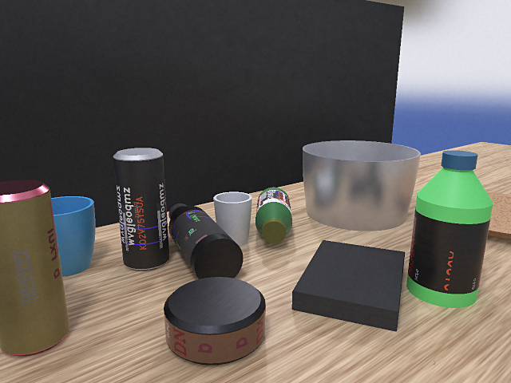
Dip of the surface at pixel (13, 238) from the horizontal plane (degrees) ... 90 degrees
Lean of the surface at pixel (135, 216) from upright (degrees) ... 0 degrees
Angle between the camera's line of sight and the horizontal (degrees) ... 16 degrees
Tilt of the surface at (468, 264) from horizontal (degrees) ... 90 degrees
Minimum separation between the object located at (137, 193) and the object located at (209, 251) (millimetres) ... 7 millimeters
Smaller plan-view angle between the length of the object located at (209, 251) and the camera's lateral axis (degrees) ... 66 degrees
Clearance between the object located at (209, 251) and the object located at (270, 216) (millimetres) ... 51 millimeters
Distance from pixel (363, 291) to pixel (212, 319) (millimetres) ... 150 millimeters
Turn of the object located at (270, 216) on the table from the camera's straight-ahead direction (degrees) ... 2 degrees
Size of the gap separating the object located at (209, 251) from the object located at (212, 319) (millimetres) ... 36 millimeters
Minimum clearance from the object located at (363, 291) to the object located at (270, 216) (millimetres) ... 46 millimeters
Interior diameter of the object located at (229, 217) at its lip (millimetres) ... 43 millimeters
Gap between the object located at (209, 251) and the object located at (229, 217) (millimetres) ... 7 millimeters
